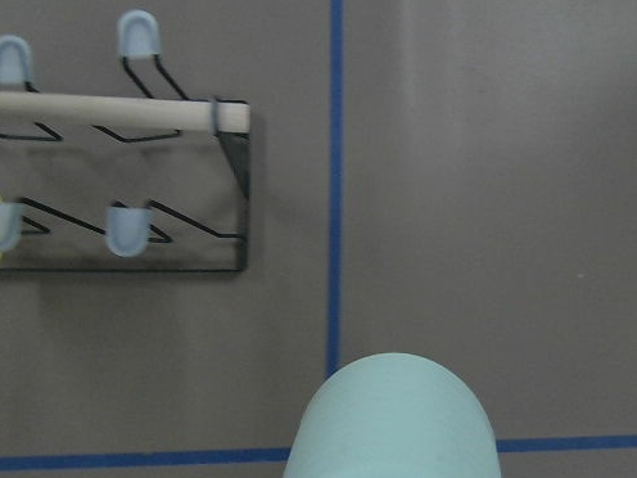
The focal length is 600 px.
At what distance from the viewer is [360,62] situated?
0.488 metres

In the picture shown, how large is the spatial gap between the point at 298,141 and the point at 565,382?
0.291 meters

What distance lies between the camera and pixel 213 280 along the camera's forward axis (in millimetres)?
459

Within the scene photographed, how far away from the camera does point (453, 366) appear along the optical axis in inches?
18.47

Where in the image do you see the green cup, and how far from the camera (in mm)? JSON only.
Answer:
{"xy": [391, 459], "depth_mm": 134}

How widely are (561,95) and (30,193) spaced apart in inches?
17.00

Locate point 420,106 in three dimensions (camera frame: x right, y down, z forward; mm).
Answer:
(84, -109, 489)

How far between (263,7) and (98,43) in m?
0.132

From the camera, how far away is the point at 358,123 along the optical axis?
48.3 cm

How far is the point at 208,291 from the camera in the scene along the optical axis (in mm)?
457

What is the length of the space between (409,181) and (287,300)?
5.38 inches

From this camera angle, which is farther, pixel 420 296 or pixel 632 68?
pixel 632 68

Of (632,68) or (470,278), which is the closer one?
(470,278)

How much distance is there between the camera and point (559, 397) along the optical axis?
0.474 m

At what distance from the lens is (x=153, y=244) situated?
45.6 cm

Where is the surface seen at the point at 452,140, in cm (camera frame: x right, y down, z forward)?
(11.0, -8.1, 48.8)

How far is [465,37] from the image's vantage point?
499 mm
